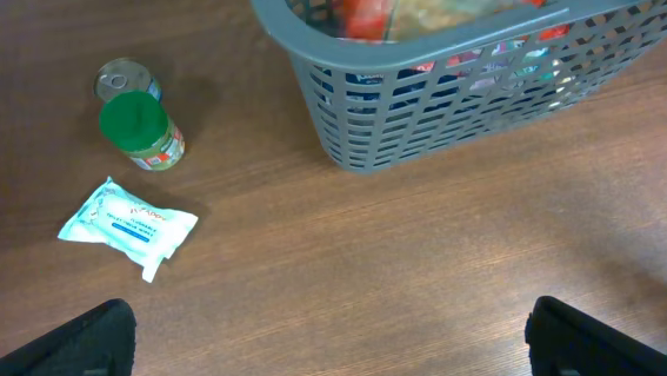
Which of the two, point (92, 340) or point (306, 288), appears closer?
point (92, 340)

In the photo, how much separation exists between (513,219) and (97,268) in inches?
19.49

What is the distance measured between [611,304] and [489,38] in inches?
14.82

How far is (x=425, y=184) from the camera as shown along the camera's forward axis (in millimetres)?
477

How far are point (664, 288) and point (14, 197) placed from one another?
78.5cm

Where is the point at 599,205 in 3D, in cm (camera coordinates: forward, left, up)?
(46.4, -33.2, -2.2)

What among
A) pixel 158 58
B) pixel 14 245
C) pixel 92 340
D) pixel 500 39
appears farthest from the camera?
pixel 158 58

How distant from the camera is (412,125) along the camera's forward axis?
13.81 inches

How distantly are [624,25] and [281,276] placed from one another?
396mm

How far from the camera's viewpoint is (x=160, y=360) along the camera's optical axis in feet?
1.340

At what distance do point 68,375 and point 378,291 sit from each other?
380 millimetres

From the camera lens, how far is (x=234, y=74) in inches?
21.32

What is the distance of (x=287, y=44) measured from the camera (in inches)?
8.40

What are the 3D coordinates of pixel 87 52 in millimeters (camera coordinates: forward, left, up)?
(561, 359, 198)

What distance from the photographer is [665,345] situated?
0.405 metres

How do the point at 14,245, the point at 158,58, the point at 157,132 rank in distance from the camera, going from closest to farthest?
1. the point at 157,132
2. the point at 14,245
3. the point at 158,58

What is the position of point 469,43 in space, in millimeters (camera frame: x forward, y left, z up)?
(213, -78, 82)

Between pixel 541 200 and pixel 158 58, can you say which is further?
pixel 158 58

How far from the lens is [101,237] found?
1.418 ft

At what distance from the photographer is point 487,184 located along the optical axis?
1.563 feet

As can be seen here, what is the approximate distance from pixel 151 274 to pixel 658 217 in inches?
23.77

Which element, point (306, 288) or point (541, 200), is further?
point (541, 200)

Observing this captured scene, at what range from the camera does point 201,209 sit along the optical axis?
1.538 feet
